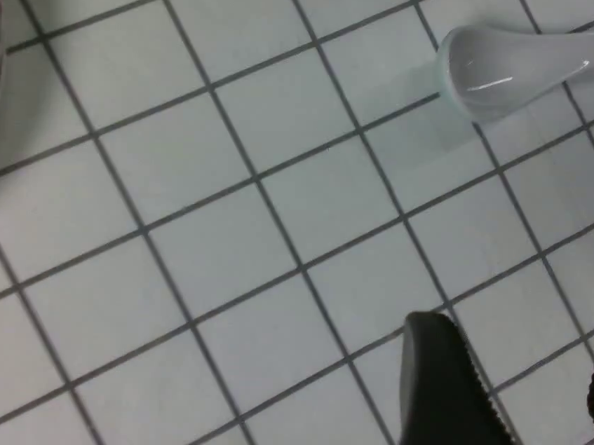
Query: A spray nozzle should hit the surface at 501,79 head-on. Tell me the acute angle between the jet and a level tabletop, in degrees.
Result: Approx. 89°.
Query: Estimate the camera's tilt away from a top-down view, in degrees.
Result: Approx. 14°.
